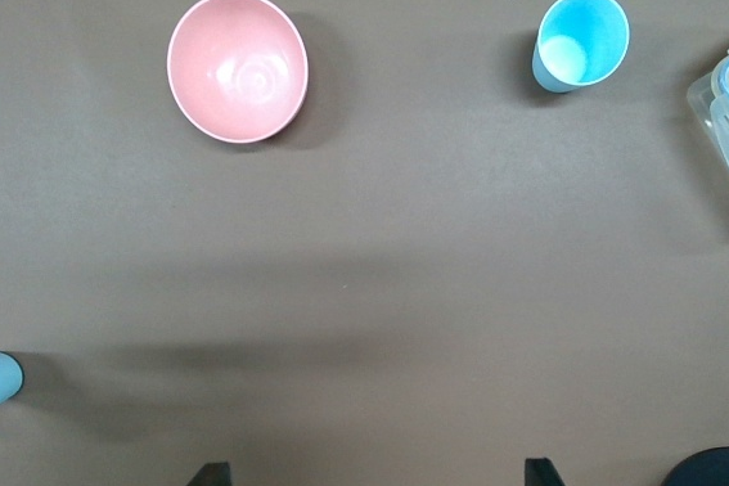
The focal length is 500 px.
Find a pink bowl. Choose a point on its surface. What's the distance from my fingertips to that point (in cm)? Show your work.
Where the fingertips would meet: at (380, 466), depth ≈ 16.4 cm
Pink bowl: at (237, 57), depth ≈ 49.4 cm
Forward = object depth - fingertip depth = 49.4 - 16.4 = 33.0 cm
Right of the fingertips ≈ -16.5 cm
Down from the fingertips ≈ -28.8 cm
Distance = √(forward² + right² + down²) = √(33.0² + (-16.5)² + (-28.8)²) = 46.8 cm
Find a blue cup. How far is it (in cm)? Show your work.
Location: (12, 378)
Opposite edges: (10, 356), (10, 396)
Size in the image = 396 - 356 = 40 px
Actual size ≈ 4.5 cm
Depth = focal length × actual size / size in the image = 500 × 4.5 / 40 = 56.2 cm
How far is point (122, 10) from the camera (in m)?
0.51
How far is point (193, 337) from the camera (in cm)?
56.4
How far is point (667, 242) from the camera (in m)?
0.52
